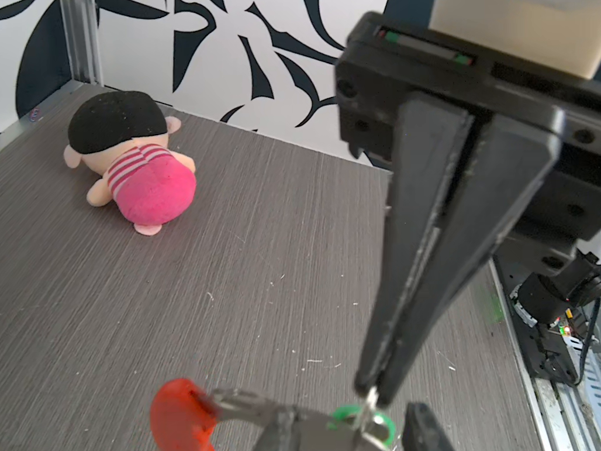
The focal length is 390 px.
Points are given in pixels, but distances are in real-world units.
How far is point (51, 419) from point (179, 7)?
0.566 meters

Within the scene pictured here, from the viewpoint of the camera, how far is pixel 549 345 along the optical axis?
50.2 cm

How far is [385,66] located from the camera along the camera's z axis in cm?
11.3

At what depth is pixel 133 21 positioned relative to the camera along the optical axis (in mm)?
683

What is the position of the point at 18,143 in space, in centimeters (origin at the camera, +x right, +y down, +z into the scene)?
(-37.0, -10.5, 57.1)

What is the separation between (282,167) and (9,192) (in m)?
0.354

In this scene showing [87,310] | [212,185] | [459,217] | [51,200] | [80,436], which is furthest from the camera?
[212,185]

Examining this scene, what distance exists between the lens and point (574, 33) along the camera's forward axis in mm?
101

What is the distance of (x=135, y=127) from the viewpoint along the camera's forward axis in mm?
519

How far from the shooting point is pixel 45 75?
66.5cm

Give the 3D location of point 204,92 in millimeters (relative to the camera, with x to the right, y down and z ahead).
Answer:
(-172, -235, 747)

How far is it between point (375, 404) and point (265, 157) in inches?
23.31

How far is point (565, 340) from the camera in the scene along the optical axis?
51.8cm

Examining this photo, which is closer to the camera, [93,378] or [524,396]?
[93,378]

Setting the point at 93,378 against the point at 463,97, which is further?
the point at 93,378

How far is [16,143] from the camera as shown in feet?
1.872

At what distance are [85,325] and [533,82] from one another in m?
0.441

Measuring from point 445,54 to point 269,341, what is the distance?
1.249 feet

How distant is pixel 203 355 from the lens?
0.424 m

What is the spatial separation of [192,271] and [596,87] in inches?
17.63

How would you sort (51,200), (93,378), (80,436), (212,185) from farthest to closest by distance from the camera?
(212,185) → (51,200) → (93,378) → (80,436)

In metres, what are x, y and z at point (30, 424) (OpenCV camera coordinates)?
(-0.217, 0.150, 0.361)

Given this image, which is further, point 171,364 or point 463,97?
point 171,364
